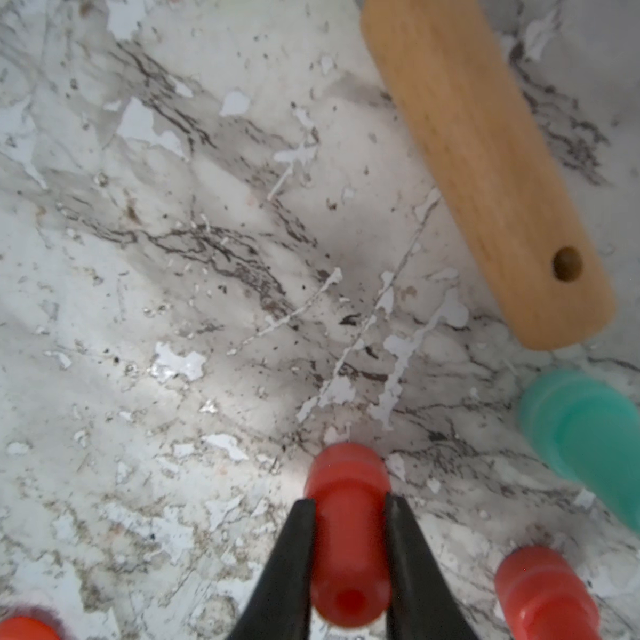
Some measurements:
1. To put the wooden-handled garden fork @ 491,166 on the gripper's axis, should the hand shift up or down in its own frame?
up
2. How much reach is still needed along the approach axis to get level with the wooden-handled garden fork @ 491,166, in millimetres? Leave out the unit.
15
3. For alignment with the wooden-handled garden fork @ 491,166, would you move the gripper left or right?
right
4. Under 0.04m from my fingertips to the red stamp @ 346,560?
yes
